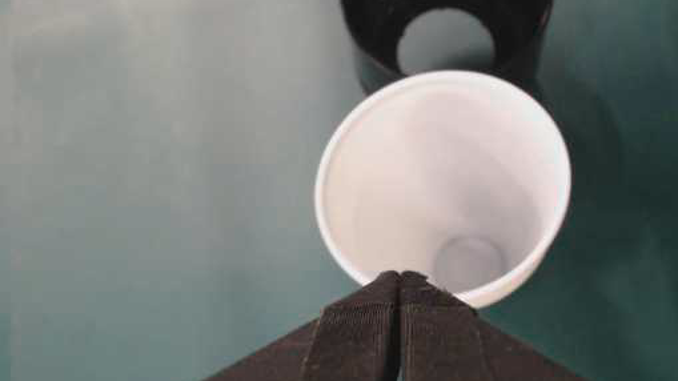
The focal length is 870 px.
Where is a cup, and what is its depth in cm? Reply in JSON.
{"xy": [448, 163], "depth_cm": 31.6}
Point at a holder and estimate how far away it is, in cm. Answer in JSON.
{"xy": [524, 3], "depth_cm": 35.3}
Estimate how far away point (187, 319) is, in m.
0.352
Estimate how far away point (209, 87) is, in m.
0.389
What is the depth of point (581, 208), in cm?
33.9
